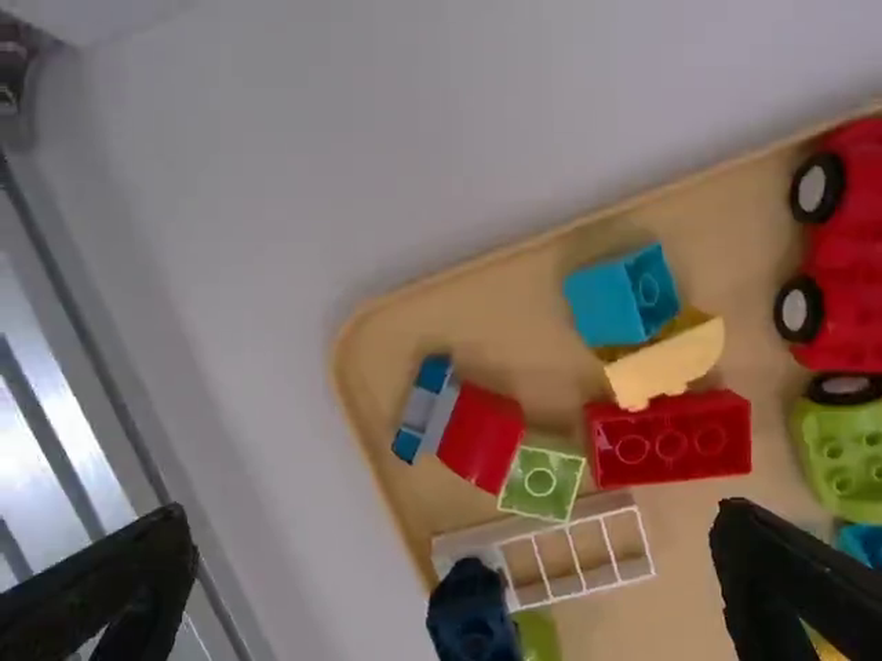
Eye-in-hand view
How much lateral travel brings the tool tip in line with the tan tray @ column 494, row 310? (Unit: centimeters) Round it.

2 cm to the right

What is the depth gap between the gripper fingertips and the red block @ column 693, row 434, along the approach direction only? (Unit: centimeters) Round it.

12 cm

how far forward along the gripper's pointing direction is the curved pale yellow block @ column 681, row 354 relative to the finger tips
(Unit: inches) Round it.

5 in

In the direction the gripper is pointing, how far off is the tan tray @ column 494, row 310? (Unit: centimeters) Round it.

15 cm

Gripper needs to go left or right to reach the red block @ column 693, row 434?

right

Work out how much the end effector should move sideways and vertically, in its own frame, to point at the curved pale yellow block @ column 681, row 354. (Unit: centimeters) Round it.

9 cm to the right / 3 cm down

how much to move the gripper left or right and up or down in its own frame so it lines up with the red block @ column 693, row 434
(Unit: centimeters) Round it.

10 cm to the right / 7 cm down

